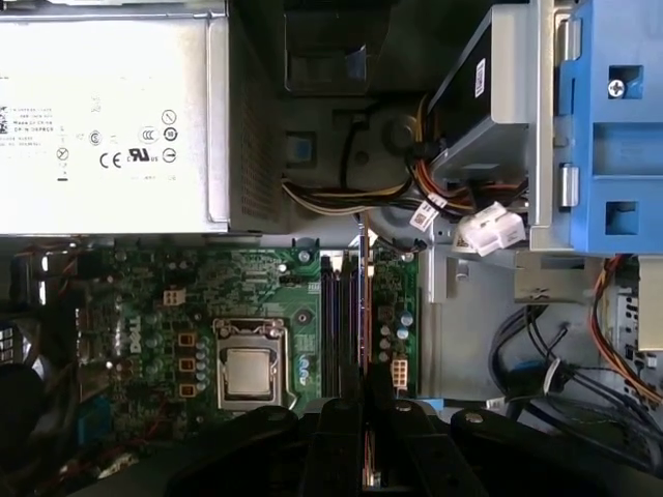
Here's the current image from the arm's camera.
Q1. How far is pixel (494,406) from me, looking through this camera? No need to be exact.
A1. 11 inches

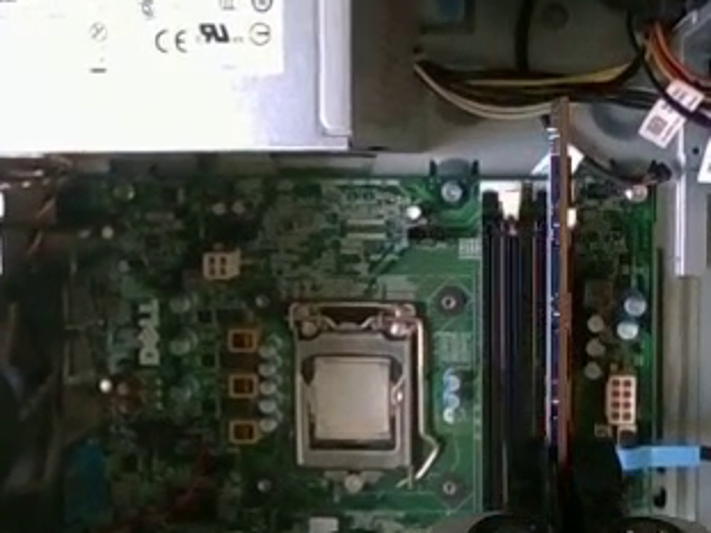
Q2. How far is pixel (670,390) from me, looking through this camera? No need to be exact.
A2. 14 inches

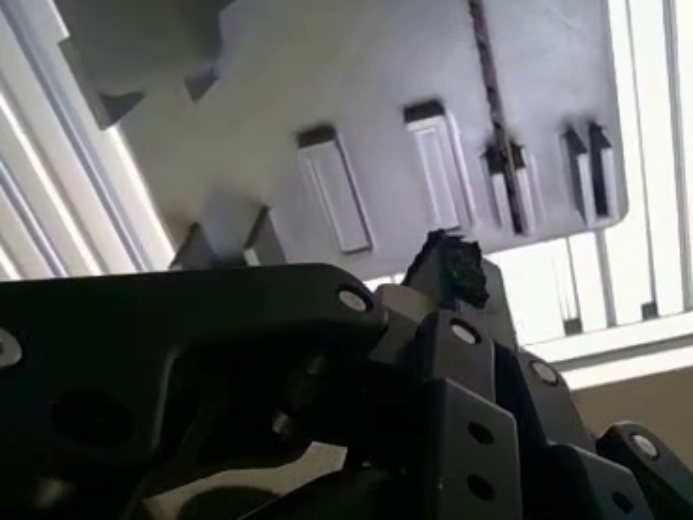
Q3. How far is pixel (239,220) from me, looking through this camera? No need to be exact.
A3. 14 inches

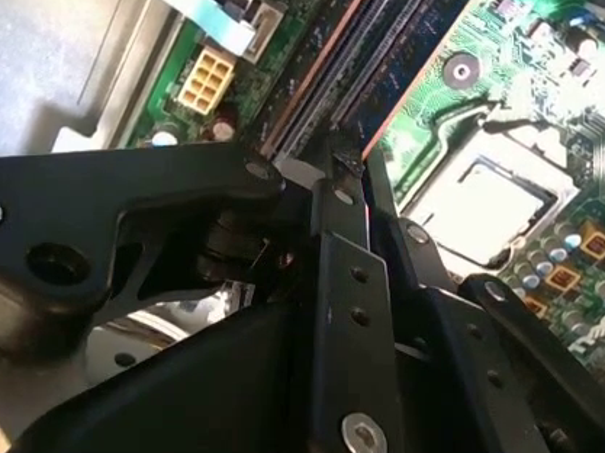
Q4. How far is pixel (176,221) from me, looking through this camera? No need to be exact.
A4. 4 inches

